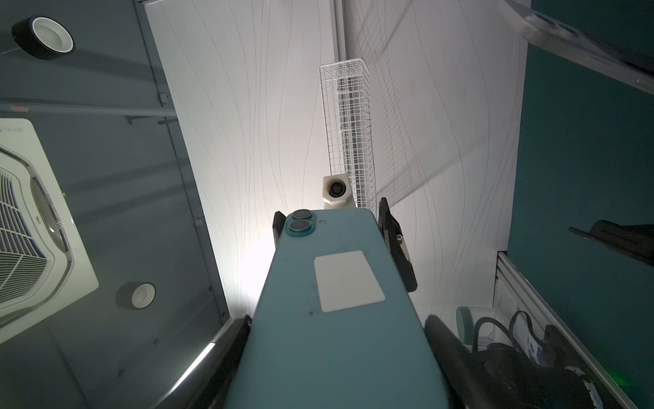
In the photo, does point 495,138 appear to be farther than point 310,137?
No

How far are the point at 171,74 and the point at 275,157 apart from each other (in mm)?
413

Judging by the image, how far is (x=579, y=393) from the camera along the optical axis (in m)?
0.319

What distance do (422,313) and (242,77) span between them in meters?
0.863

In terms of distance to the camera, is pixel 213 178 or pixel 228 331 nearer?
pixel 228 331

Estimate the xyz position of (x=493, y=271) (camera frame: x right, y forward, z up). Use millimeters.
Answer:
(432, 642, -197)

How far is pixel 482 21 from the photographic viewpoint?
0.504 metres

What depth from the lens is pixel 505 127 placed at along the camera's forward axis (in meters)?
0.542

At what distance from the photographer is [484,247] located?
24.78 inches

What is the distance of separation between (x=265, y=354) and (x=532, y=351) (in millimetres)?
607

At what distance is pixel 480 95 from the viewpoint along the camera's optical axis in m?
0.538

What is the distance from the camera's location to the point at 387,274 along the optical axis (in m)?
0.114

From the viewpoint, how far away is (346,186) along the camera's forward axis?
28.0cm

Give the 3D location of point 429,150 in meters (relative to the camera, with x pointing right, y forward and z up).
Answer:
(0.235, 0.595, 0.112)

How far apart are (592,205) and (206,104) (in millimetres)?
907

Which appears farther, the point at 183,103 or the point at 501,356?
the point at 183,103

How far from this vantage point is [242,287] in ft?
2.818

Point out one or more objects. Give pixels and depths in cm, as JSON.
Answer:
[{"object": "teal phone", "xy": [336, 318], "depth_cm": 9.2}]
